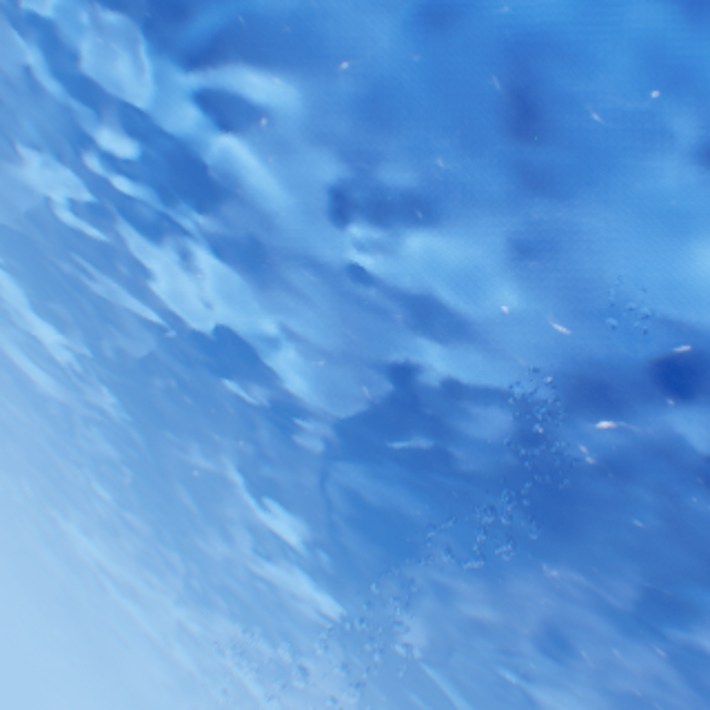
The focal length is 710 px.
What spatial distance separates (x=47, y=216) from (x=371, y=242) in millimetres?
10628

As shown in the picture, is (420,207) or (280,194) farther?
(280,194)

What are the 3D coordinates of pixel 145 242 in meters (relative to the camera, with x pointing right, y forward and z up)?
(-4.24, 15.64, 2.44)

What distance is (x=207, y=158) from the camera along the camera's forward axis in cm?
1241

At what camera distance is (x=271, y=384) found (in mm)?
15458

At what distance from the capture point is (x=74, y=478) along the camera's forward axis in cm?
3039

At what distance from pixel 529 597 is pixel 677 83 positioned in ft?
33.1

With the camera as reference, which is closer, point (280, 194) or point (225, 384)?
point (280, 194)

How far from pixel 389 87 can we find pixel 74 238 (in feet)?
37.4

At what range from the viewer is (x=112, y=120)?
13.8m

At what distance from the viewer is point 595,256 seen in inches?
319

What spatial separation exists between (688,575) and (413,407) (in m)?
5.06

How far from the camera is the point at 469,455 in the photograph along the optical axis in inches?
480

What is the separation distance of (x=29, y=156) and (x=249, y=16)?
30.0ft

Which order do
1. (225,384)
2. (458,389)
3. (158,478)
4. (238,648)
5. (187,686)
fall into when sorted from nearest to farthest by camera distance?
1. (458,389)
2. (225,384)
3. (158,478)
4. (238,648)
5. (187,686)

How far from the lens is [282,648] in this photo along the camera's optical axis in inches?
990

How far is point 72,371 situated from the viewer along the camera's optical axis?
23436 millimetres

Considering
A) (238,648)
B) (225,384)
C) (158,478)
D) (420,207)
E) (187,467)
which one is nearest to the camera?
(420,207)

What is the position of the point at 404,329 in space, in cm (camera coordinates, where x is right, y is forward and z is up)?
(85, 1141, 45)

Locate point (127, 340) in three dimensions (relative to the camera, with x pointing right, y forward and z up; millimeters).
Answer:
(-5517, 19225, 507)

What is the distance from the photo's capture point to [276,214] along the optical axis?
1198 cm

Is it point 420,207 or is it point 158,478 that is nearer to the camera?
point 420,207

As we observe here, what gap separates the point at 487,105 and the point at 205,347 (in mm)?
10139
